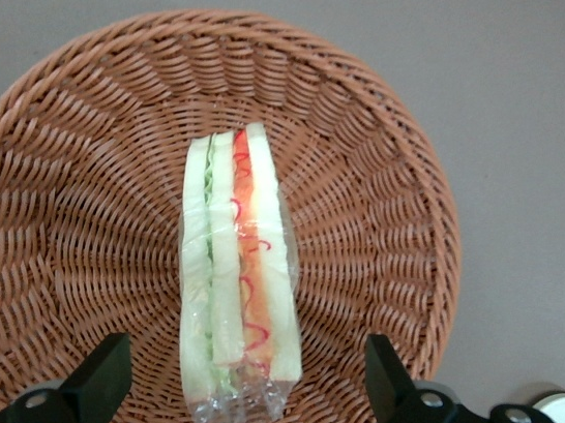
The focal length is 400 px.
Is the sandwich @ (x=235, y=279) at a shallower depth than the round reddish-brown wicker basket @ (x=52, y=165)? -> yes
